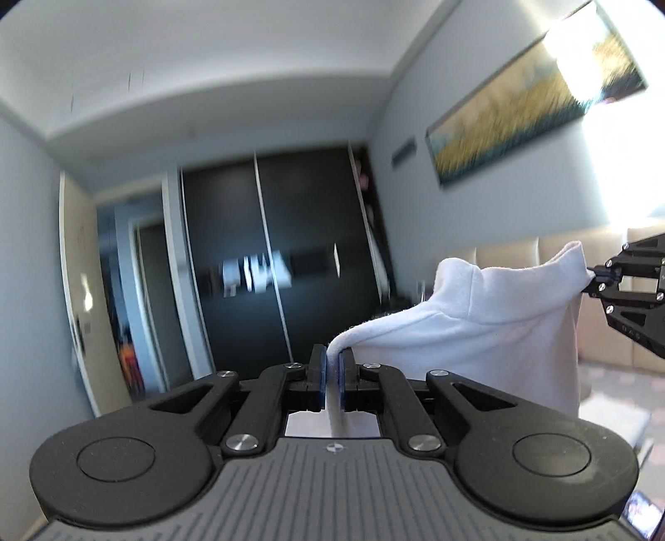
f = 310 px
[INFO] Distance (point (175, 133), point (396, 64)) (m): 1.73
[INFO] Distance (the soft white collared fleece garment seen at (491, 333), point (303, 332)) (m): 2.58
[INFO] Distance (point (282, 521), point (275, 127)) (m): 2.68
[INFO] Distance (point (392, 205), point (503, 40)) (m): 1.73
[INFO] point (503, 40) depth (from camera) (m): 0.94
